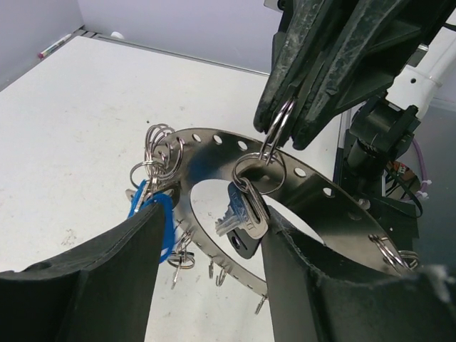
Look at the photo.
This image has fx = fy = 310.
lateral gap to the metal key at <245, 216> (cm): right 1.6
